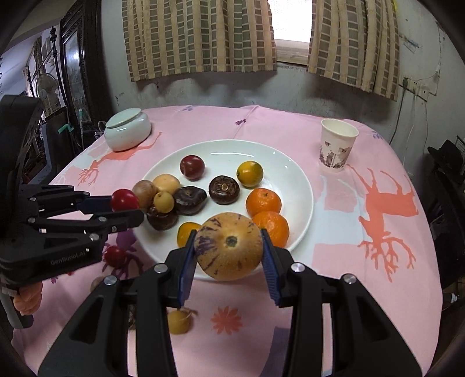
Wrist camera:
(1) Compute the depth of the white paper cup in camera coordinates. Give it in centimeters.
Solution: 24.0 cm
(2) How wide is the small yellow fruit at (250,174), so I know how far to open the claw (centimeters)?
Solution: 3.9 cm
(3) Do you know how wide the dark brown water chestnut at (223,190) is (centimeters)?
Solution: 4.3 cm
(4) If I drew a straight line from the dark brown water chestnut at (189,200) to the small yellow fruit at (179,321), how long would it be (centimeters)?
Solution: 15.1 cm
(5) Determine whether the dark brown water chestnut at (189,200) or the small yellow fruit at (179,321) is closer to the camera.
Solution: the small yellow fruit
